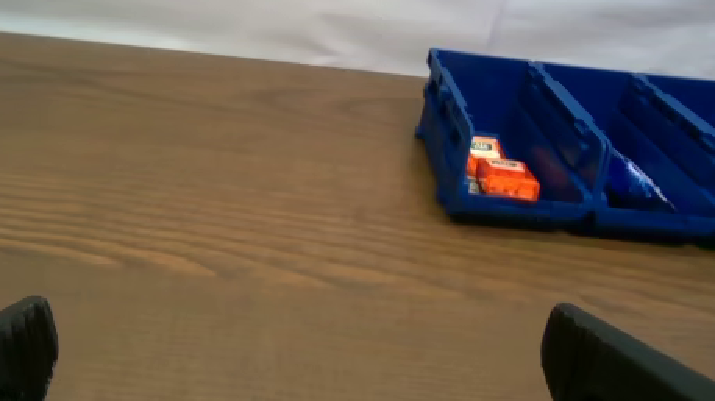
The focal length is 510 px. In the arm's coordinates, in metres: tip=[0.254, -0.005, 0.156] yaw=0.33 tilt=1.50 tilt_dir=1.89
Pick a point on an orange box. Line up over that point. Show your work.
Orange box: at (506, 178)
Where the gripper would land: below the image
Offset right in the image ≈ 0.158 m
Offset up in the image ≈ 0.252 m
Image right, in the arm's axes = (cos(yaw), sin(yaw)) = (cos(0.33), sin(0.33)) = (0.946, 0.324)
Image up, in the arm's axes = (-sin(yaw), cos(yaw)) = (-0.324, 0.946)
Move = offset right · image right + offset up · image up = 0.158 · (0.946, 0.324) + 0.252 · (-0.324, 0.946) = (0.068, 0.290) m
New position = tip + move = (0.254, -0.005) + (0.068, 0.290) = (0.322, 0.285) m
Length of the move = √(0.068² + 0.290²) = 0.298 m
Lined up before moving (within 0.02 m)? 0.298 ≥ 0.02, so no
